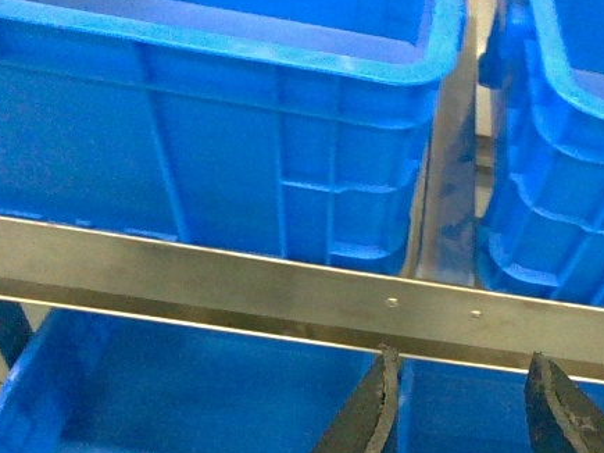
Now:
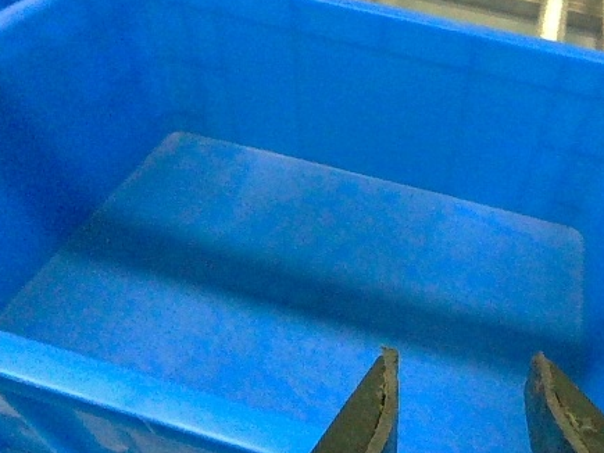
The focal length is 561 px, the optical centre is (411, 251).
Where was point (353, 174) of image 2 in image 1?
[208, 9]
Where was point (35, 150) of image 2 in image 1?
out of view
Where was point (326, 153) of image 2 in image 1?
out of view
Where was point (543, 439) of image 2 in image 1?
on the gripper
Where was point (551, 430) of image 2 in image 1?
on the gripper
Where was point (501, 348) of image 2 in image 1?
hidden
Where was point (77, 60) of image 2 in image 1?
out of view
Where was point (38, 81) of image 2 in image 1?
out of view
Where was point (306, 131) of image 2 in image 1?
out of view
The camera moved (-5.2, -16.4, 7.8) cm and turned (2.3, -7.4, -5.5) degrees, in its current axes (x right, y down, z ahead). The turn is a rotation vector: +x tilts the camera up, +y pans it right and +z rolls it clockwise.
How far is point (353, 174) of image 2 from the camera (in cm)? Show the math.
In image 1: (208, 9)
Lens distortion: small
Corrected for the turn = (208, 9) rotated by (-2.3, 7.4, 5.5) degrees = (311, 29)
Disparity in y = 29 - 174 = -145 px
Pixels from centre = 29 - 251 = -222 px
Depth = (focal length · move down - pixels from centre · move ahead) / disparity = (561 · (-16.4) - (-222) · 7.8) / (-145) = (-9200.4 - (-1731.6)) / (-145) = -7468.8 / (-145) = 51.5 cm
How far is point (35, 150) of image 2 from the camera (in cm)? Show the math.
In image 1: out of view, so can't triangulate
Depth by eye ≈ 37.6 cm
